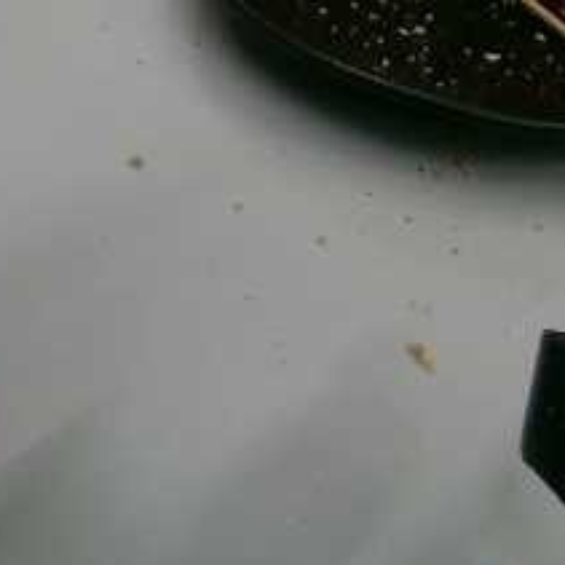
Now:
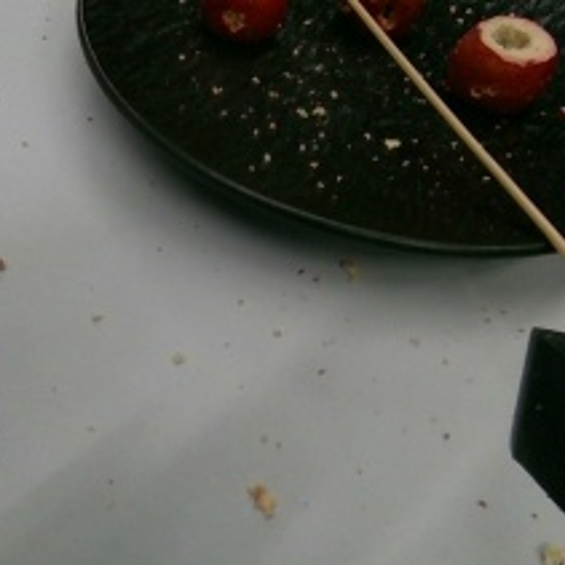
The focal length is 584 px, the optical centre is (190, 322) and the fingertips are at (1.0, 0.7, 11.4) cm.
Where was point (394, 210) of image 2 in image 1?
[511, 103]
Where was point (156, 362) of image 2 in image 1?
[301, 244]
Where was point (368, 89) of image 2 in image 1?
[458, 15]
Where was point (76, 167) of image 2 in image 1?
[193, 81]
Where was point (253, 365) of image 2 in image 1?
[391, 246]
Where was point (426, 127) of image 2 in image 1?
[520, 45]
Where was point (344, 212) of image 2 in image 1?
[470, 103]
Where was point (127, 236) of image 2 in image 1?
[252, 139]
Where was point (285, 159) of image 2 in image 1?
[398, 66]
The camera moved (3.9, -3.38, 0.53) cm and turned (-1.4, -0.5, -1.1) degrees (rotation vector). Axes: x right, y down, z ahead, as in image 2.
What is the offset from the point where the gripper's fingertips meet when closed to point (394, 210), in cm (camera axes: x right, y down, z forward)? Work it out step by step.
Same point in image 1: (511, 103)
Lens distortion: small
Without the rotation = (511, 103) rotated by (1.4, 0.5, 1.1) degrees = (525, 92)
Parallax in x = 525 - 394 = 131 px
Pixels from centre = 525 - 190 = 335 px
Depth = (focal length · move right - pixels from centre · move ahead) / parallax = (584 · 3.9 - 335 · 0.53) / 131 = (2277.6 - 177.55) / 131 = 2100.05 / 131 = 16.0 cm
Right of the camera = (x - centre x) · depth / focal length = (394 - 190) · 16.0 / 584 = 5.6 cm
Down from the camera = (y - centre y) · depth / focal length = (210 - 322) · 16.0 / 584 = -3.1 cm
Offset = (right, down, depth) - fingertips = (5.6, -3.1, 16.0) - (1.0, 0.7, 11.4) = (4.6, -3.8, 4.6) cm
Between the fingers? no
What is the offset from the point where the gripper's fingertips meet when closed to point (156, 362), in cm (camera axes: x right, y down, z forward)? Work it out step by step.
Same point in image 1: (301, 244)
Lens distortion: small
Without the rotation = (301, 244) rotated by (1.4, 0.5, 1.1) degrees = (308, 231)
Parallax in x = 308 - 156 = 152 px
Pixels from centre = 308 - 190 = 118 px
Depth = (focal length · move right - pixels from centre · move ahead) / parallax = (584 · 3.9 - 118 · 0.53) / 152 = (2277.6 - 62.54) / 152 = 2215.06 / 152 = 14.6 cm
Right of the camera = (x - centre x) · depth / focal length = (156 - 190) · 14.6 / 584 = -0.8 cm
Down from the camera = (y - centre y) · depth / focal length = (362 - 322) · 14.6 / 584 = 1.0 cm
Offset = (right, down, depth) - fingertips = (-0.8, 1.0, 14.6) - (1.0, 0.7, 11.4) = (-1.8, 0.3, 3.2) cm
Between the fingers? no
